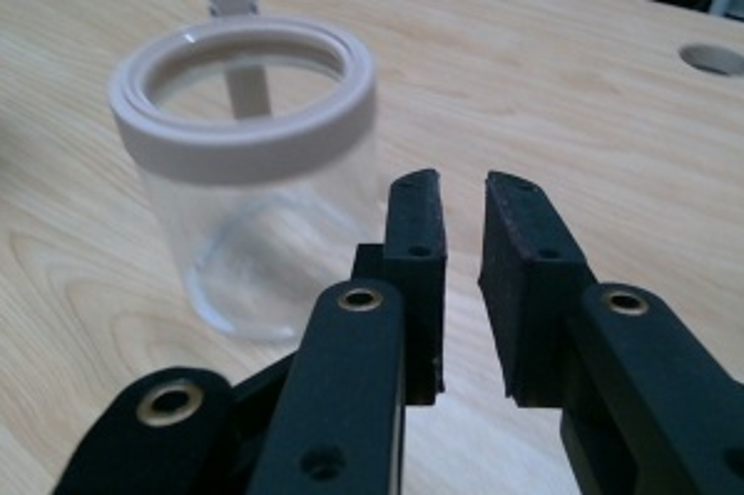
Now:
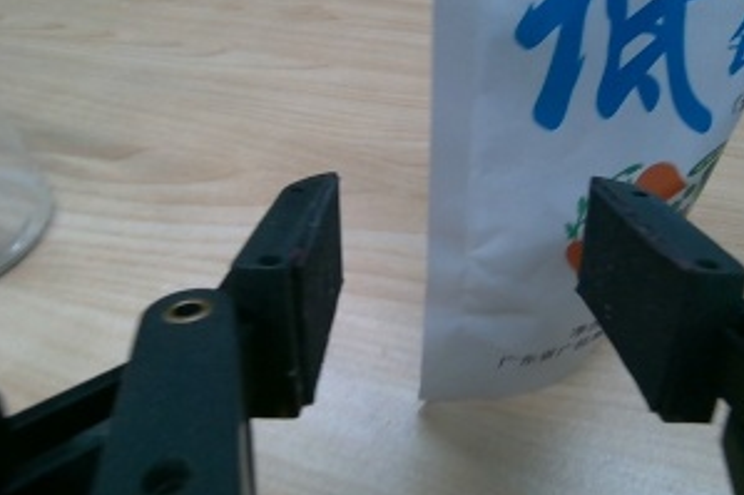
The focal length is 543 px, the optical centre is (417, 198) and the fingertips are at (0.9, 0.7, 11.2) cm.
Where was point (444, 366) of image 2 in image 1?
out of view
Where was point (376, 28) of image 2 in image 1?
[664, 112]
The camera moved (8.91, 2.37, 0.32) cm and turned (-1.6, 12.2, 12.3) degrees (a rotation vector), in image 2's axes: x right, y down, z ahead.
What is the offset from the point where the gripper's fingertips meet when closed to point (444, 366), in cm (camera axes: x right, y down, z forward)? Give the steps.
Same point in image 1: out of view, so can't triangulate
Depth ≈ 14.6 cm
Right of the camera = (x - centre x) * depth / focal length = (444 - 417) * 14.6 / 543 = 0.7 cm
Down from the camera = (y - centre y) * depth / focal length = (366 - 198) * 14.6 / 543 = 4.5 cm
Offset = (right, down, depth) - fingertips = (0.7, 4.5, 14.6) - (0.9, 0.7, 11.2) = (-0.2, 3.8, 3.4) cm
Between the fingers? no
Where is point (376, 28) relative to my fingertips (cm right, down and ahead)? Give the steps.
Same point in image 1: (664, 112)
Lens distortion: small
With the camera's turn undone = (664, 112) rotated by (1.6, -12.2, -12.3) degrees = (513, 67)
Shift in x = 513 - 376 = 137 px
Pixels from centre = 513 - 417 = 96 px
Depth = (focal length * move right - pixels from centre * move ahead) / shift = (543 * 8.91 - 96 * 0.32) / 137 = (4838.13 - 30.72) / 137 = 4807.41 / 137 = 35.1 cm
Right of the camera = (x - centre x) * depth / focal length = (376 - 417) * 35.1 / 543 = -2.7 cm
Down from the camera = (y - centre y) * depth / focal length = (28 - 198) * 35.1 / 543 = -11.0 cm
Offset = (right, down, depth) - fingertips = (-2.7, -11.0, 35.1) - (0.9, 0.7, 11.2) = (-3.6, -11.7, 23.9) cm
Between the fingers? no
